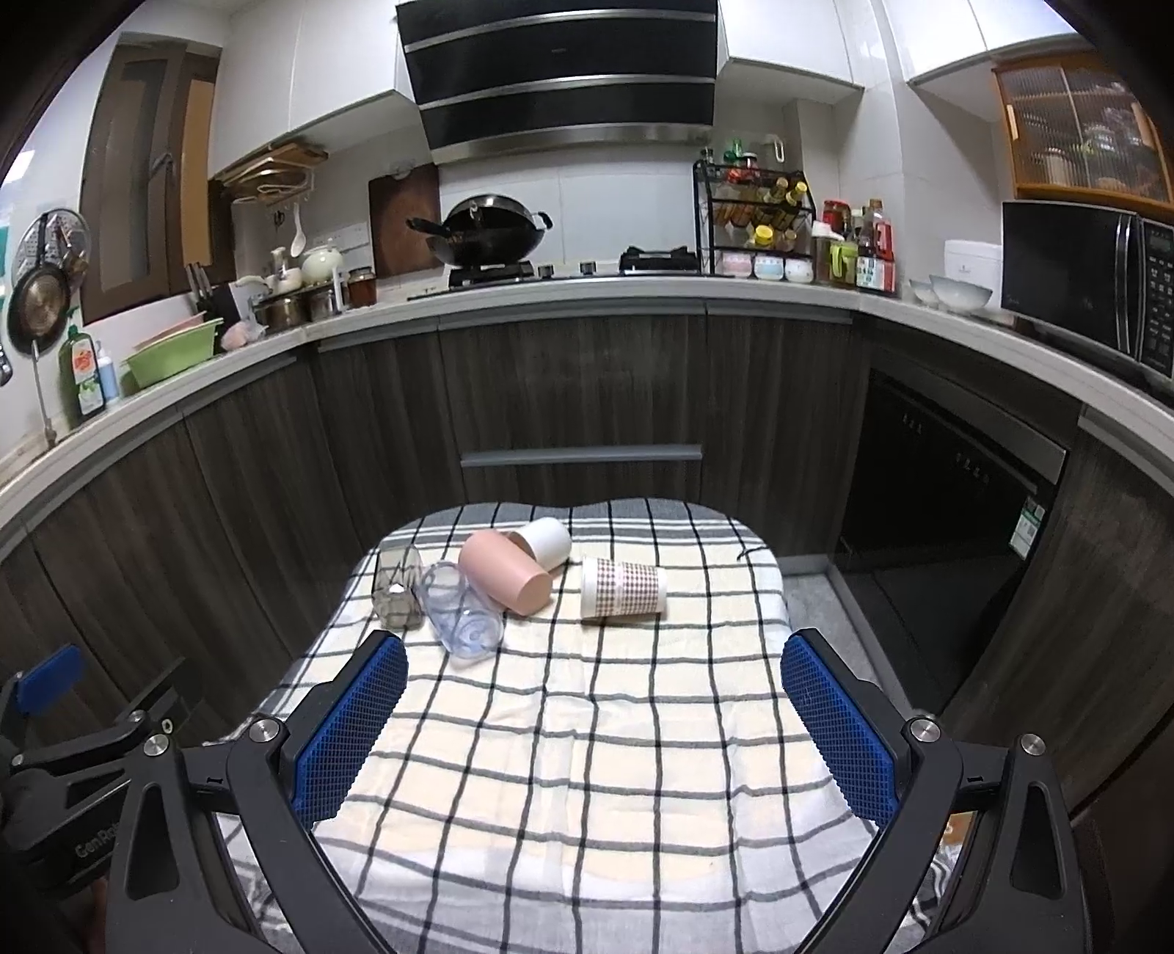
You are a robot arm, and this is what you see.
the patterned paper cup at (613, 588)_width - 2.3 inches
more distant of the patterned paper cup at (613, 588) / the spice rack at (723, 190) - the spice rack
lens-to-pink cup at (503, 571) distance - 19.9 inches
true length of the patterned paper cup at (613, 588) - 3.6 inches
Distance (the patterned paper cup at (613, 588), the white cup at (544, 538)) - 5.1 inches
